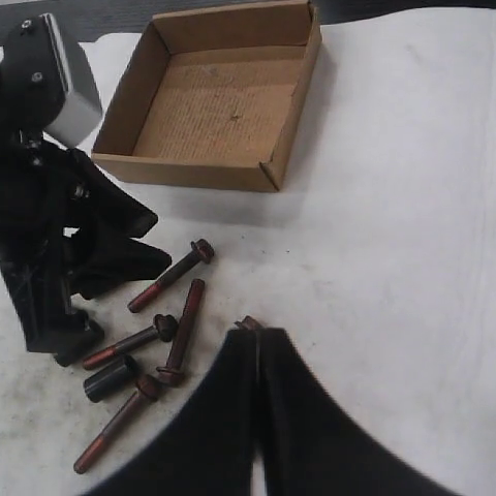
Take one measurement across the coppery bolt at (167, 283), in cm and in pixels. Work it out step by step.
Real size: about 7.1 cm
Opposite edges: (140, 310), (209, 244)
Size in pixels = sqrt((209 - 140)^2 + (310 - 244)^2) = 95 px
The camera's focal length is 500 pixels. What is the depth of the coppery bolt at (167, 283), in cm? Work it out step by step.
Depth = focal length * real size / size in pixels = 500 * 7.1 / 95 = 37.4 cm
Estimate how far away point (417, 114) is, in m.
0.371
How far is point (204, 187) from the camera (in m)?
0.403
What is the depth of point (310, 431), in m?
0.075
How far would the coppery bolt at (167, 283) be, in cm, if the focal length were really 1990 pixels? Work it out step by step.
Depth = focal length * real size / size in pixels = 1990 * 7.1 / 95 = 148.7 cm
